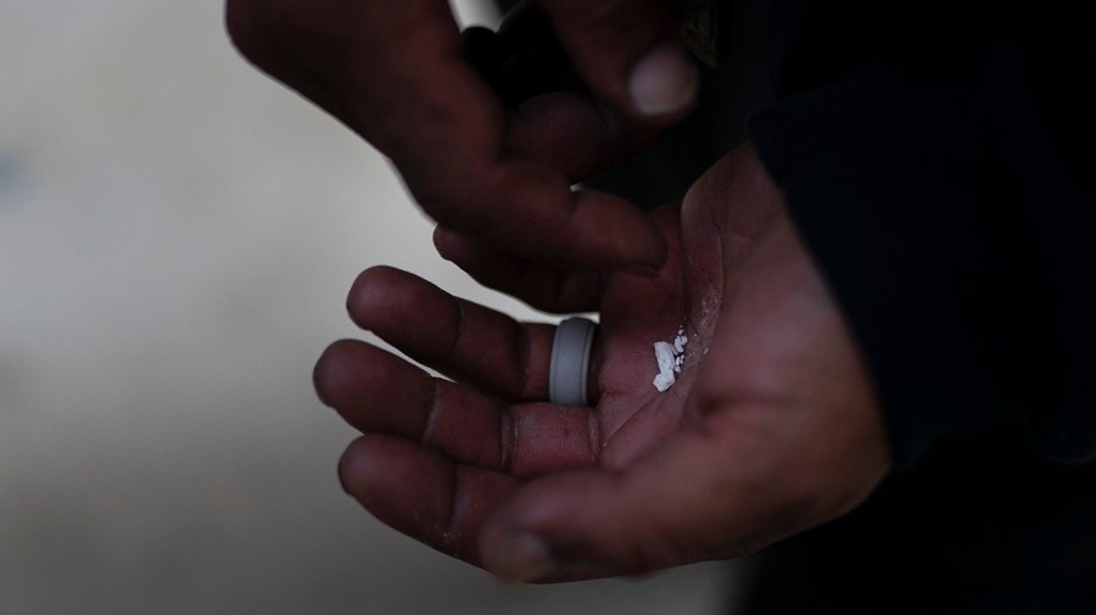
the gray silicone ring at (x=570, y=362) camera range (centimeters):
37.7
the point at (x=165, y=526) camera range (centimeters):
48.8
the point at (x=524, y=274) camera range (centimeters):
40.3
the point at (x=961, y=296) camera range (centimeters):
29.6
